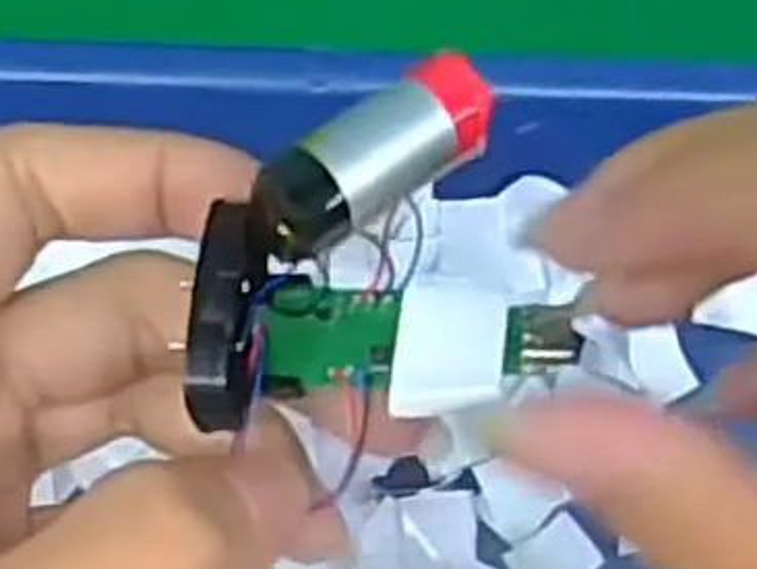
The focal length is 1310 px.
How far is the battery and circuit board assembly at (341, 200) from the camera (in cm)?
18.5
